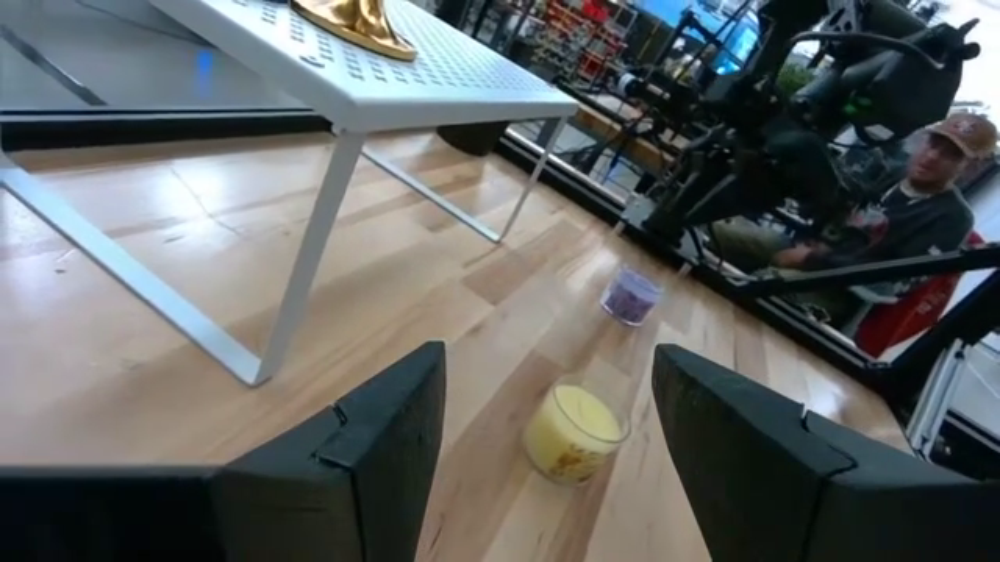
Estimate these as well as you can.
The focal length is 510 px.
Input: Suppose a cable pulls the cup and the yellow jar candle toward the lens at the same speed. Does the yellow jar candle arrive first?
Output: yes
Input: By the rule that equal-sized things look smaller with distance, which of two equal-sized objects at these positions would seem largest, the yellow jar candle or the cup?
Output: the yellow jar candle
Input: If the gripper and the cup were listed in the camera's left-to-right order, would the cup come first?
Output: no
